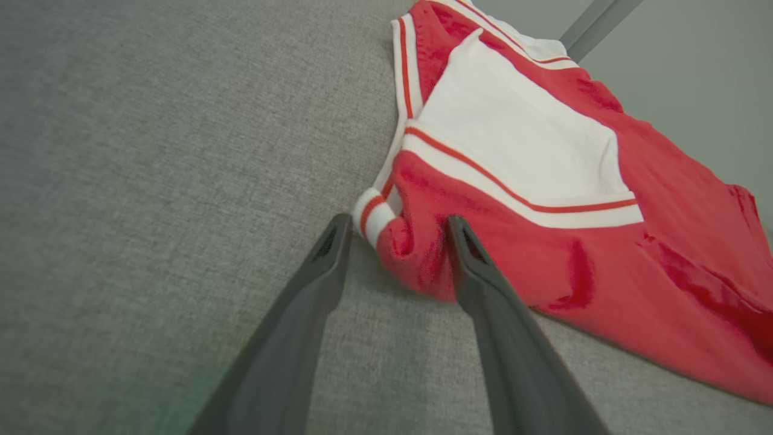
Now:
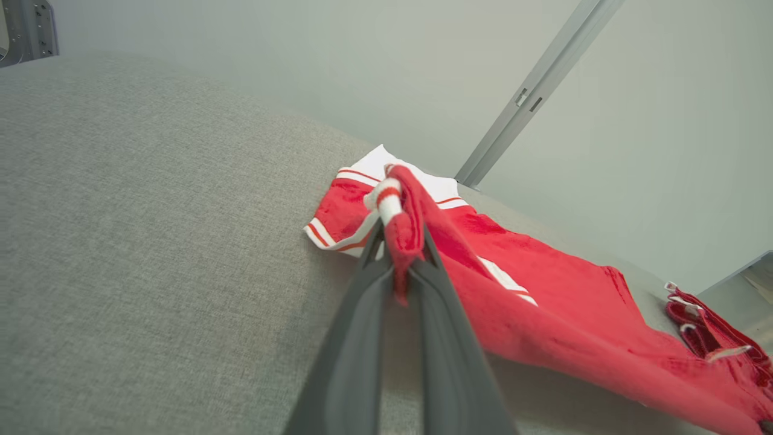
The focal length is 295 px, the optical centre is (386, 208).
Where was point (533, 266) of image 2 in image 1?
[662, 182]
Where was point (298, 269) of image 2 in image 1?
[356, 151]
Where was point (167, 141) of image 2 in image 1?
out of view
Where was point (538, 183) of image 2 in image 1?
[642, 83]
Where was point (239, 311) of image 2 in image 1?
[267, 208]
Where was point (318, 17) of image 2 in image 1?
out of view
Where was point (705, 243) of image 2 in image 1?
out of view
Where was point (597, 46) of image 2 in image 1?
out of view
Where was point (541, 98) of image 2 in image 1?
out of view
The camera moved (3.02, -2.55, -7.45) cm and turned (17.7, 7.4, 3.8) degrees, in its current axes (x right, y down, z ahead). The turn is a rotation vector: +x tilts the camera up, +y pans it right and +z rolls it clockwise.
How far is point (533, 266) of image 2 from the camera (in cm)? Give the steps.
In image 1: (662, 182)
Lens distortion: too large to triangulate
Estimated depth ~ 34.0 cm
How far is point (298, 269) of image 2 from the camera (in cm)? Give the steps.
In image 1: (356, 151)
Lens distortion: small
Corrected for the turn = (356, 151) rotated by (-17.7, -7.4, -3.8) degrees = (316, 246)
Shift in y = 246 - 269 = -23 px
Pixels from centre = 246 - 208 = 38 px
Depth = (focal length * move down - pixels from centre * move ahead) / shift = (295 * (-2.55) - 38 * (-7.45)) / (-23) = (-752.25 - (-283.1)) / (-23) = -469.15 / (-23) = 20.4 cm
